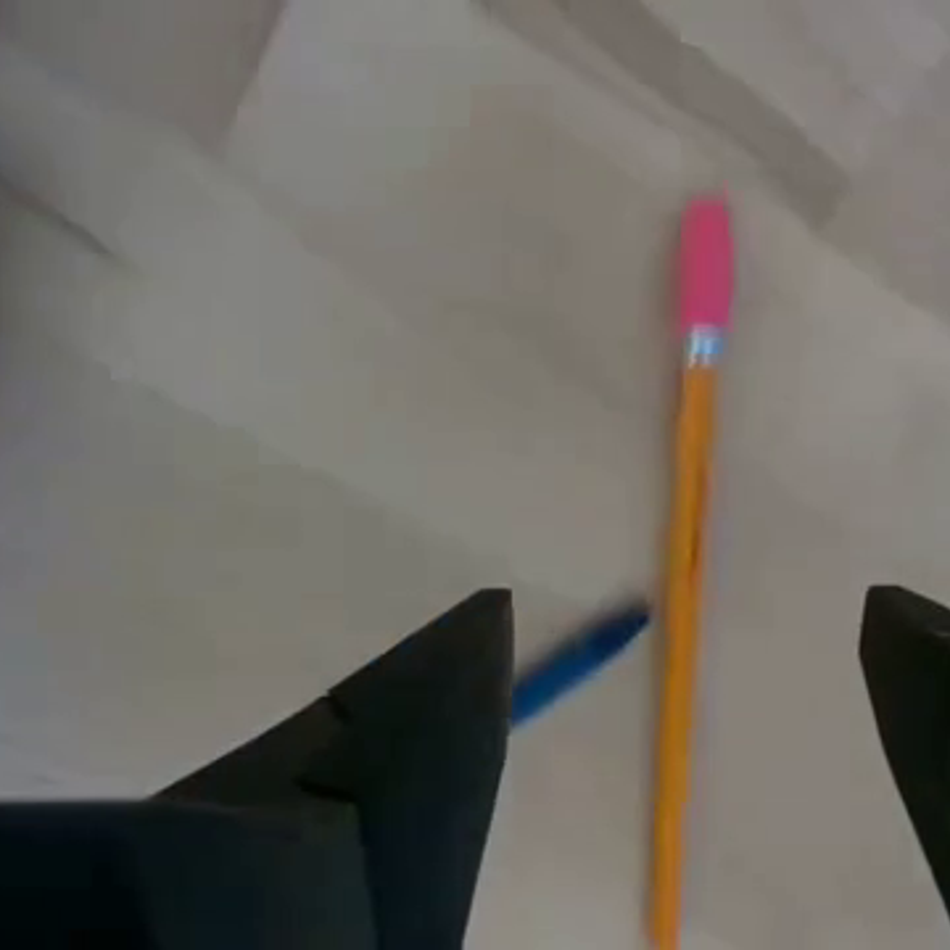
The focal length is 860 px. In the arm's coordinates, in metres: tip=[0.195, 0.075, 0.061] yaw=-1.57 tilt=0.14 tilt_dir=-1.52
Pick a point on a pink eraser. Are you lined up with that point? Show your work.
Pink eraser: at (705, 228)
Going straight down, the gripper lands at: (602, 449)
Error right in the picture ≈ 0.020 m
Error up in the picture ≈ 0.045 m
Picture right, in the arm's axes = (cos(yaw), sin(yaw)) = (cos(-1.57), sin(-1.57)) = (0.001, -1.000)
Picture up, in the arm's axes = (-sin(yaw), cos(yaw)) = (1.000, 0.001)
Move = error right × picture right + error up × picture up = 0.020 × (0.001, -1.000) + 0.045 × (1.000, 0.001) = (0.045, -0.020) m
Goal = tip + move = (0.195, 0.075) + (0.045, -0.020) = (0.240, 0.055) m
Distance to move = √(0.045² + (-0.020)²) = 0.049 m
Lined up (within 0.02 m)? 0.049 ≥ 0.02, so no
